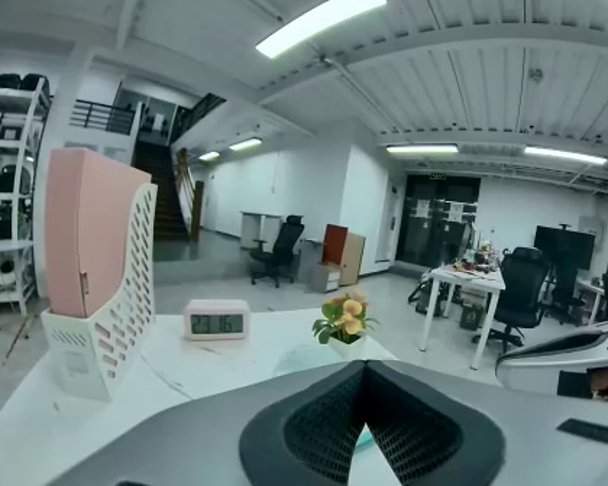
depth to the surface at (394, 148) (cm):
323
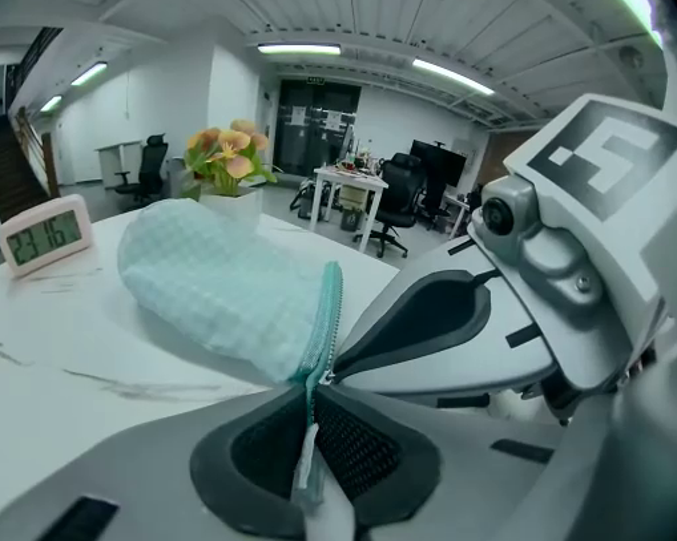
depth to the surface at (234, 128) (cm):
19
